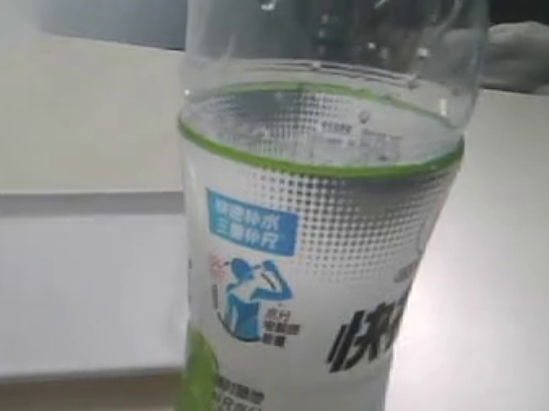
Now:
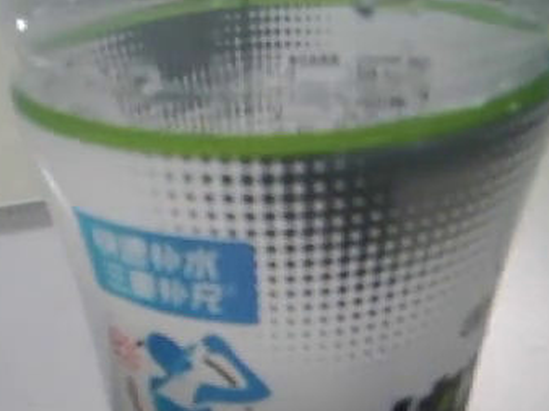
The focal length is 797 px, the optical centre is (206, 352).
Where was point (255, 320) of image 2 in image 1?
[292, 254]
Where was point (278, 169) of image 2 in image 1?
[315, 181]
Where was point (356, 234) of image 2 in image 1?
[347, 217]
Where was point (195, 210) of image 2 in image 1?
[273, 195]
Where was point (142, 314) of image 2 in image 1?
[232, 247]
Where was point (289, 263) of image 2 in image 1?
[313, 227]
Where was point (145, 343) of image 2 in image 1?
[230, 263]
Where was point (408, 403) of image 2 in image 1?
[363, 313]
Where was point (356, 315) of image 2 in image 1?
[342, 258]
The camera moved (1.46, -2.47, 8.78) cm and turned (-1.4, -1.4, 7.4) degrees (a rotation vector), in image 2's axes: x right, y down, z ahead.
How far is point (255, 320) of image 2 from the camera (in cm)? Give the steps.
Same point in image 1: (292, 254)
Lens distortion: small
With the camera's turn undone = (292, 254) rotated by (1.4, 1.4, -7.4) degrees = (297, 222)
Disparity in y = 222 - 320 = -98 px
Pixels from centre = 222 - 352 = -130 px
Depth = (focal length * move down - pixels from centre * move ahead) / disparity = (797 * (-2.47) - (-130) * 8.78) / (-98) = (-1968.59 - (-1141.4)) / (-98) = -827.19 / (-98) = 8.4 cm
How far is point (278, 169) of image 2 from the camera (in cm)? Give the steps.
Same point in image 1: (315, 181)
Lens distortion: small
With the camera's turn undone = (315, 181) rotated by (1.4, 1.4, -7.4) degrees = (311, 146)
Disparity in x = 311 - 278 = 33 px
Pixels from centre = 311 - 206 = 105 px
Depth = (focal length * move right - pixels from centre * move ahead) / disparity = (797 * 1.46 - 105 * 8.78) / 33 = (1163.62 - 921.9) / 33 = 241.72 / 33 = 7.3 cm
